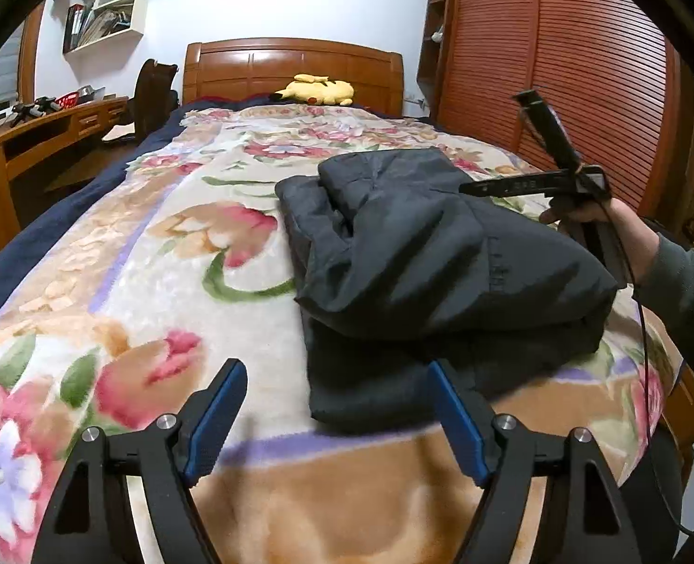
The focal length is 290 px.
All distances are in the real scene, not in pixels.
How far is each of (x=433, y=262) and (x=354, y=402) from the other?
74mm

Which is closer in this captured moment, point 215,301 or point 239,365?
point 239,365

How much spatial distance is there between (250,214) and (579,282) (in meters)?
0.327

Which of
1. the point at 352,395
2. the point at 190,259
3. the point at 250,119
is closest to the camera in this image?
the point at 352,395

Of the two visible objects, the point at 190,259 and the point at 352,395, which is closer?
the point at 352,395

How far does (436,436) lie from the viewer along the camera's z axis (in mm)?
136

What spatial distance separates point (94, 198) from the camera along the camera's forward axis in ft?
1.129

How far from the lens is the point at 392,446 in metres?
0.130

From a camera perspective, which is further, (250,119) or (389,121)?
(389,121)

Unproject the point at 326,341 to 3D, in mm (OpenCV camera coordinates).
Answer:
(-11, 31, 148)

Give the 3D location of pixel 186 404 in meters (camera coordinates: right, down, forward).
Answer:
(-0.052, 0.040, 0.078)

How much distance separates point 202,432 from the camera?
0.223 ft

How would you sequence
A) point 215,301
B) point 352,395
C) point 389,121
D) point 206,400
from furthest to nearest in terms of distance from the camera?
1. point 389,121
2. point 215,301
3. point 352,395
4. point 206,400

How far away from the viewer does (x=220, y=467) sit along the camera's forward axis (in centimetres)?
10.8

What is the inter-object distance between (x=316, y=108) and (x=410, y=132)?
0.523 meters

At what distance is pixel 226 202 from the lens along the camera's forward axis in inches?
13.62

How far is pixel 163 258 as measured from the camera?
23.5 cm

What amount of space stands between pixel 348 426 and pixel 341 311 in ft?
0.207

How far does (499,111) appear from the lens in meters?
1.021

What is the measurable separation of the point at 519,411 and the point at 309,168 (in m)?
0.498

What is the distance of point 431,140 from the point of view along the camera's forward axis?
101.0 centimetres

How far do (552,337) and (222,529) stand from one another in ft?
0.714

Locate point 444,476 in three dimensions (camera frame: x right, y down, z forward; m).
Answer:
(0.051, 0.097, 0.117)
